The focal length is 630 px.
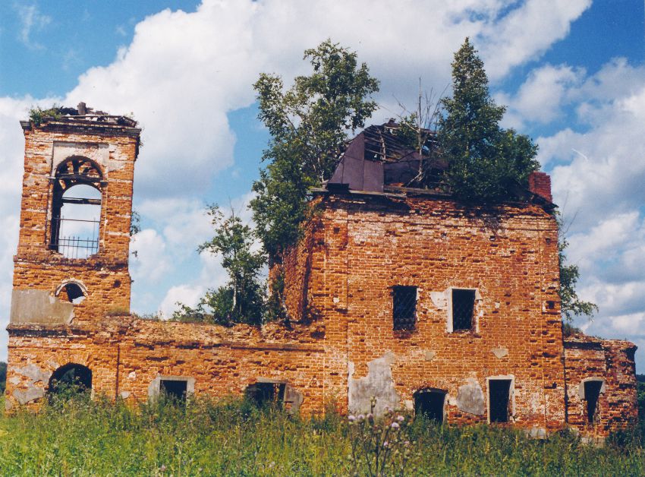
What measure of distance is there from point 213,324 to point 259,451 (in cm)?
574

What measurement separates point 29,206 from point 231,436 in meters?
8.70

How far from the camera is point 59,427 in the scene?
32.2 feet

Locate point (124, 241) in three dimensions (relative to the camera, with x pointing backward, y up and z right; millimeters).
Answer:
(-15023, -82, -4747)

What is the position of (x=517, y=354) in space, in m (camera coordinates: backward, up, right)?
(-14.58, -2.69, 4.54)

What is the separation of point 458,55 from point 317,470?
13504 mm

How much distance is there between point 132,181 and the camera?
15383 mm

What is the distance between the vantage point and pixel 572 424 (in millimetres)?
14727

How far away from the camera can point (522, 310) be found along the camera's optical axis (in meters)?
14.8

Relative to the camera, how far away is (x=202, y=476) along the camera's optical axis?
23.2ft

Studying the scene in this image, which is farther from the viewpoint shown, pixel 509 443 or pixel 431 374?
pixel 431 374

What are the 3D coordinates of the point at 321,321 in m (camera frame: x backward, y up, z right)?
(-13.86, -1.83, -0.03)

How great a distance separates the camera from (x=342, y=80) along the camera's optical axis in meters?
20.3

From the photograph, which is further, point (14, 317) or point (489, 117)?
point (489, 117)

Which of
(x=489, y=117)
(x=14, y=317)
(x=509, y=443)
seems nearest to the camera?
(x=509, y=443)

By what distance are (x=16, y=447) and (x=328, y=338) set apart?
22.4 feet

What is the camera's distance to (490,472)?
8.88 metres

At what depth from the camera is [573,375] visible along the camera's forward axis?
14.9 meters

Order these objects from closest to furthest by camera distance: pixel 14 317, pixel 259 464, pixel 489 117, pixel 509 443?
1. pixel 259 464
2. pixel 509 443
3. pixel 14 317
4. pixel 489 117

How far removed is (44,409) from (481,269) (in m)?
9.84

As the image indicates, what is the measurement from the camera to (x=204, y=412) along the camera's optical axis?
1165cm

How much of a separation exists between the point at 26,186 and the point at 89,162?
1761mm

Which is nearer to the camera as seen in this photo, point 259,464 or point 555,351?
point 259,464
